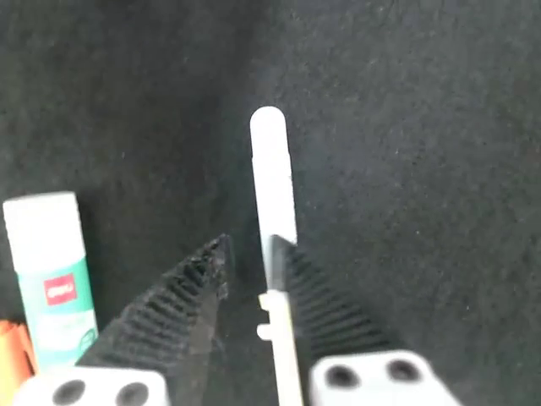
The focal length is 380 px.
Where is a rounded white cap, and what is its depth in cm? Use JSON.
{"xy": [42, 222], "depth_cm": 11.6}
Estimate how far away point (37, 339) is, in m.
0.12
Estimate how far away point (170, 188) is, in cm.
13.4
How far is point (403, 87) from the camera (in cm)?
12.9
